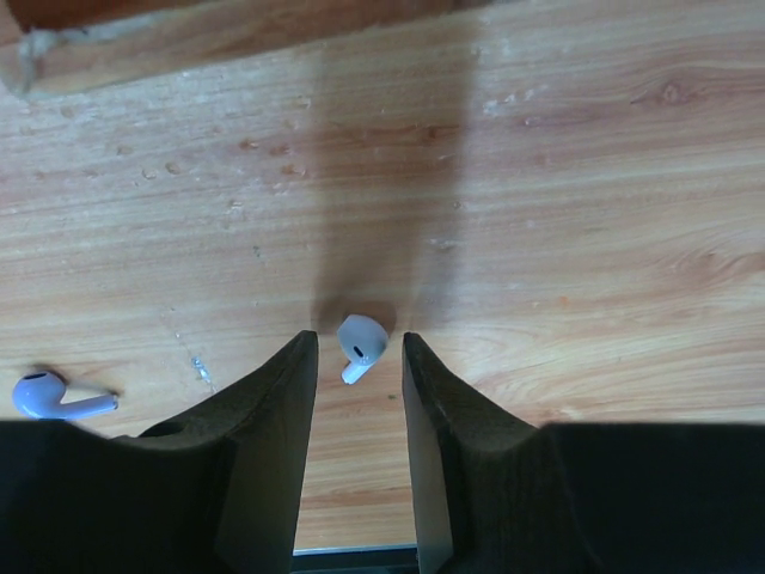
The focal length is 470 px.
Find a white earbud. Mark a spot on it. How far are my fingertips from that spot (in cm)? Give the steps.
Where the fingertips would meet: pixel (358, 345), depth ≈ 14.9 cm
White earbud: pixel (362, 335), depth ≈ 14.8 cm
Ahead = object depth - fingertip depth = 14.8 - 14.9 = -0.1 cm
Right of the fingertips ≈ 0.1 cm
Down from the fingertips ≈ -0.3 cm
Distance = √(ahead² + right² + down²) = √((-0.1)² + 0.1² + (-0.3)²) = 0.3 cm
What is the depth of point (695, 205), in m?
0.126
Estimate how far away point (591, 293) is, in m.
0.147
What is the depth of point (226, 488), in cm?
6.1
